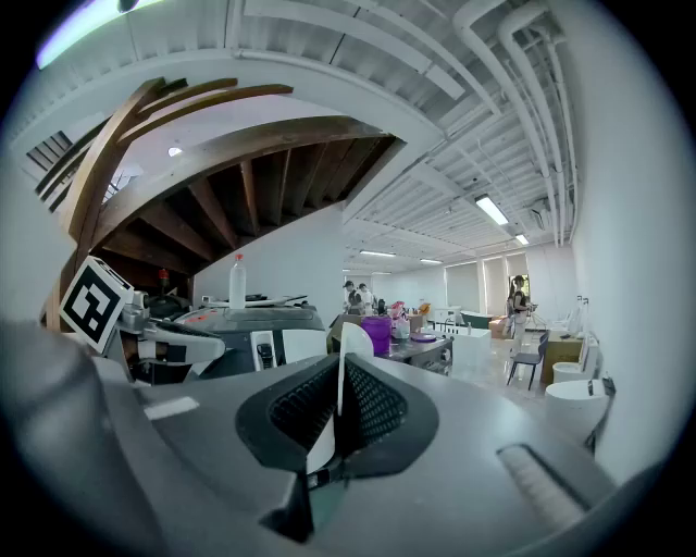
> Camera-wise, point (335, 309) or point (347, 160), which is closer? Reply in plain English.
Point (347, 160) is closer to the camera.
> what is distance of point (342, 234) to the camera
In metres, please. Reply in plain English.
Estimated at 2.21 meters.
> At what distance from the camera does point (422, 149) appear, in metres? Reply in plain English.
1.14 meters.
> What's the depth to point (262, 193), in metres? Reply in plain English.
The camera is 1.14 meters from point (262, 193).
